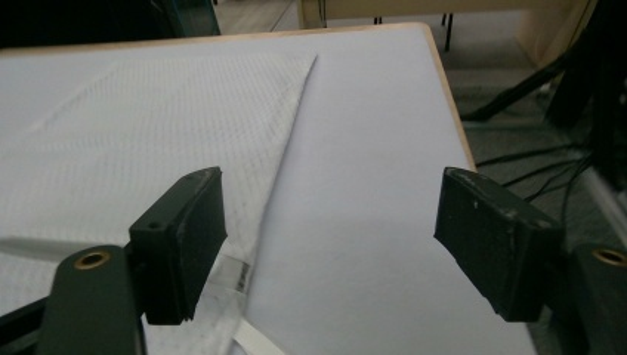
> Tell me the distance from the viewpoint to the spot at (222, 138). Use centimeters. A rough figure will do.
~28 centimeters
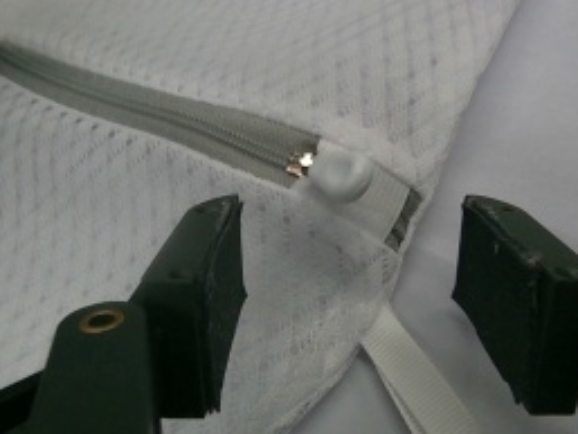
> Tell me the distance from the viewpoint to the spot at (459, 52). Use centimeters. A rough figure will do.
~14 centimeters
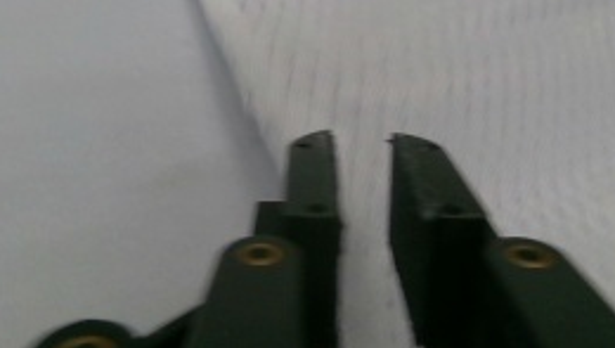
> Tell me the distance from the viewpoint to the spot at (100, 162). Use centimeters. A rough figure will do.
~15 centimeters
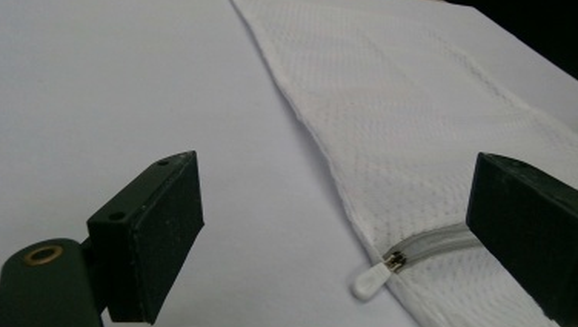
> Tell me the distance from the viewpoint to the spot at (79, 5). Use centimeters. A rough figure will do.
~27 centimeters
